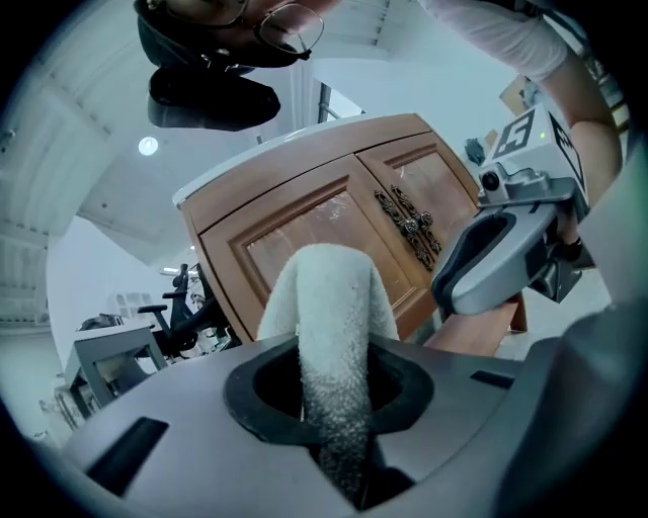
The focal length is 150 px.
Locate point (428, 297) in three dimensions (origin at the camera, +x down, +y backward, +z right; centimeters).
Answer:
(6.1, -19.7, 15.7)

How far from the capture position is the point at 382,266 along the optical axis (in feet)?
0.682

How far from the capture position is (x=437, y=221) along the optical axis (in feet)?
0.758

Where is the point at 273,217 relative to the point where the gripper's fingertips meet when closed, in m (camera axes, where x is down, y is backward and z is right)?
(-0.108, -0.089, -0.075)

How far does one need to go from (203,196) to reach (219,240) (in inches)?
3.16

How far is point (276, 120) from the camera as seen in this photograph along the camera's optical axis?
4230 mm

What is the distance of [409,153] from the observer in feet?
0.802

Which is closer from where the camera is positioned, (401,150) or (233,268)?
(233,268)

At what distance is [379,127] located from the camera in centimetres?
24.8

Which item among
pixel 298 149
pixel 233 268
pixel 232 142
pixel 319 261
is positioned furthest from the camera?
pixel 232 142

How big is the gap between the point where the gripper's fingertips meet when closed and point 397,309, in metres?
0.129

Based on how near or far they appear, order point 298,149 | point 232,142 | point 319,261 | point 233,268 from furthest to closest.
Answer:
point 232,142 > point 298,149 > point 233,268 > point 319,261

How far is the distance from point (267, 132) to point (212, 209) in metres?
6.546

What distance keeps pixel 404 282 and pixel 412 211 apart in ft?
0.361

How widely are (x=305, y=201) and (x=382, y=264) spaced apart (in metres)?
0.141

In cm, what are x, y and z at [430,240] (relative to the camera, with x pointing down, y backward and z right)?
(-2.6, -20.9, 16.8)

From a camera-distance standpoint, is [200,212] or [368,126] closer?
[200,212]

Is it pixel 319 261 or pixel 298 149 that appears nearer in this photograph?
pixel 319 261

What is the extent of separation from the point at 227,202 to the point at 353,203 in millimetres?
185

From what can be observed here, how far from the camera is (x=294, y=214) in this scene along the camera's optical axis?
0.205 meters

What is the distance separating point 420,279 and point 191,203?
0.363 meters

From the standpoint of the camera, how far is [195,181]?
190 mm

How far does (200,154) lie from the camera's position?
12.449 ft

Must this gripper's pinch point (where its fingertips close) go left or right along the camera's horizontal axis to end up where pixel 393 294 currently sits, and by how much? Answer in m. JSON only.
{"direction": "right", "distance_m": 0.092}

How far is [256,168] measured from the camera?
20.4 cm

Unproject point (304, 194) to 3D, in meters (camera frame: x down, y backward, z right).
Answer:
(-0.088, -0.206, -0.027)

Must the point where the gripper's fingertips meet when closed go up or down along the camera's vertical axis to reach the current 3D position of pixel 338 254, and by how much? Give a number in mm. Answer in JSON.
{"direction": "up", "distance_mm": 55}
